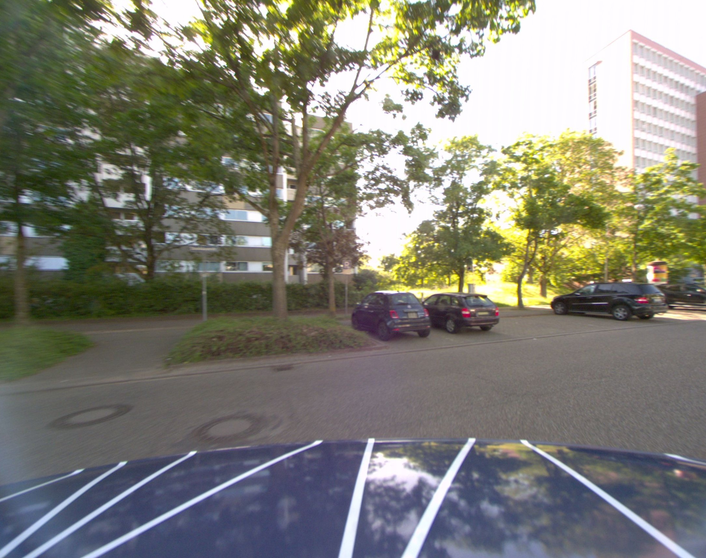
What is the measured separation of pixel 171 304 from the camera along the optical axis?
15.4 meters

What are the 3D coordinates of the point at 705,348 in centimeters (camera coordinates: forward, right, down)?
(730, 949, 185)

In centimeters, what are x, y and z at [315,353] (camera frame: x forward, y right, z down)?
(747, -92, 187)

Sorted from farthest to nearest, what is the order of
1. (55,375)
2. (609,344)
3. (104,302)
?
(104,302)
(609,344)
(55,375)

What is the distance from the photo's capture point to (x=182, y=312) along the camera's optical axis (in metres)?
15.5

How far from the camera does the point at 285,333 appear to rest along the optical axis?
314 inches

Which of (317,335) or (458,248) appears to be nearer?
(317,335)

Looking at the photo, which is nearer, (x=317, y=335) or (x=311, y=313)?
(x=317, y=335)

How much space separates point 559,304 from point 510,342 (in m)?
8.81

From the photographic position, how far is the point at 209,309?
15.9 m

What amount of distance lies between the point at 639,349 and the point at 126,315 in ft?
65.6

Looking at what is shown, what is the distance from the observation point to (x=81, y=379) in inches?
247

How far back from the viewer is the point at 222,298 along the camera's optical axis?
655 inches

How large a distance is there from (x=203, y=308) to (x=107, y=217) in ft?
19.3

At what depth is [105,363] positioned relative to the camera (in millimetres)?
7423

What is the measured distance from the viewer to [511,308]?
66.7 feet

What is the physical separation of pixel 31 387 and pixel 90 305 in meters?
10.6

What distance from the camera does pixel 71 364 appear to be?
24.1ft

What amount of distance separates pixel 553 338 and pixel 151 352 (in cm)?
1224

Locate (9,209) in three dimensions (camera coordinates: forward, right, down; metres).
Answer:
(10.72, -11.28, -2.28)

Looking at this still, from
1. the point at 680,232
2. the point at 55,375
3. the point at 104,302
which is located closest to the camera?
the point at 55,375

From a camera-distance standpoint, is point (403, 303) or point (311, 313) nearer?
point (403, 303)

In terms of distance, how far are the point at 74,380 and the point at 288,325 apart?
4784 millimetres
